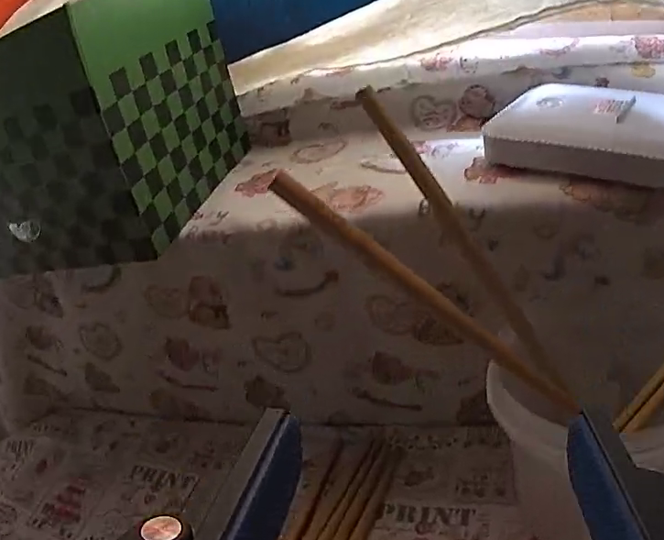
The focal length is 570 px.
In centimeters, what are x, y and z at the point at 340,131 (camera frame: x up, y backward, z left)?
(8.8, -35.4, -0.4)

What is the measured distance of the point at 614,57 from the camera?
29.0 centimetres

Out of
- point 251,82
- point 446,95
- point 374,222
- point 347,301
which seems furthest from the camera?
point 251,82

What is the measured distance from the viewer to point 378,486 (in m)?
0.30

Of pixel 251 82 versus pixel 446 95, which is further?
pixel 251 82

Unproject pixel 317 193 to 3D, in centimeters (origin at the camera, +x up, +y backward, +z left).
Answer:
(3.9, -29.2, 0.8)

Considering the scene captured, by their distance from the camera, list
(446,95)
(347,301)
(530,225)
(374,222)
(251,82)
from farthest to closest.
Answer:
1. (251,82)
2. (446,95)
3. (347,301)
4. (374,222)
5. (530,225)

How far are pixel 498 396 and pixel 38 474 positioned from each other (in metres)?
0.35

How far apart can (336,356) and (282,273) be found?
5.8 cm

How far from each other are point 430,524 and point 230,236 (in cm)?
18.1

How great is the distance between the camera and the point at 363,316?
0.955 ft

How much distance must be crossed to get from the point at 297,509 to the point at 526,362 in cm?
15.9

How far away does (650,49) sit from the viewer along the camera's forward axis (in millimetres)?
280

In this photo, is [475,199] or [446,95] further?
[446,95]

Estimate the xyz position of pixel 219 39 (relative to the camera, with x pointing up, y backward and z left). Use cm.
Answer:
(14.5, -33.6, 7.7)

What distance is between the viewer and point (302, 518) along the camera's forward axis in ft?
0.95

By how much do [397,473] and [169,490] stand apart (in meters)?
0.15

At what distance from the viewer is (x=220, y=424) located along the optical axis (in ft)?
1.22

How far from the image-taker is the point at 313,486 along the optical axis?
30.9 centimetres

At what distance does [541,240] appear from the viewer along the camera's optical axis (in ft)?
0.79

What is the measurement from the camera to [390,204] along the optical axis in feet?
0.85

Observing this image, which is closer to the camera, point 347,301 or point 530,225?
point 530,225

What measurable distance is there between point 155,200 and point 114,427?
8.10 inches
